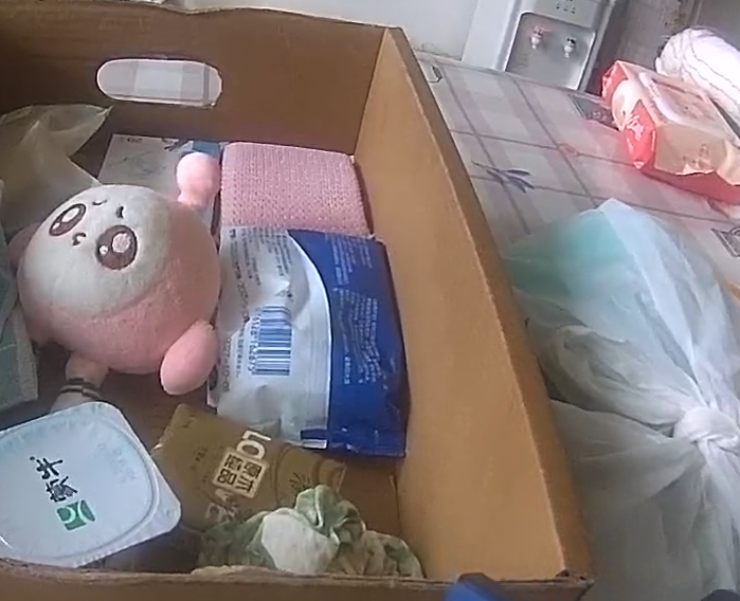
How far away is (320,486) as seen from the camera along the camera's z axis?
27.9cm

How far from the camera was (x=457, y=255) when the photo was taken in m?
0.32

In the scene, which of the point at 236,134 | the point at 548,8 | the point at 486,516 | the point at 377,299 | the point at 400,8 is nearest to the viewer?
the point at 486,516

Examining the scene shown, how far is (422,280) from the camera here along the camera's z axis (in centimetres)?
36.0

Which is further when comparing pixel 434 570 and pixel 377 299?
pixel 377 299

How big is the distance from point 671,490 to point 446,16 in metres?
1.95

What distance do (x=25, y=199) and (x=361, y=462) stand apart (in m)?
0.22

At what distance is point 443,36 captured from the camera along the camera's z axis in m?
2.09

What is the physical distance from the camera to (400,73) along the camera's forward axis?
1.423 feet

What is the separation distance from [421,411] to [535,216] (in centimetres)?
28.4

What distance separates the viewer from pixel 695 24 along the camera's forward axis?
1.93 m

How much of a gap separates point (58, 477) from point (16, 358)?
0.10 metres

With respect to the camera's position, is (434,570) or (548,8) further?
(548,8)

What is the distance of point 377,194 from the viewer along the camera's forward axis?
45.5cm

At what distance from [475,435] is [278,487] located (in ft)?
0.26

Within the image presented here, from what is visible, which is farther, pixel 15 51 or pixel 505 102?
pixel 505 102

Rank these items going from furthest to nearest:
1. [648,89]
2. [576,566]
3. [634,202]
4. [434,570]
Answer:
[648,89] > [634,202] > [434,570] > [576,566]

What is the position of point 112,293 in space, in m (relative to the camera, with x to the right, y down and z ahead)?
(-0.108, -0.004, 0.321)

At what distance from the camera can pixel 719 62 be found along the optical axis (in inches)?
30.18

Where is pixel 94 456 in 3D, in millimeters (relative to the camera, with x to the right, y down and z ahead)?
(-93, 53, 253)

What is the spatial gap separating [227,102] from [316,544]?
0.33m

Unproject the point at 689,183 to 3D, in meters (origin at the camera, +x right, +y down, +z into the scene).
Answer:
(0.293, -0.110, 0.674)

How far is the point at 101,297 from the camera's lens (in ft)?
1.05
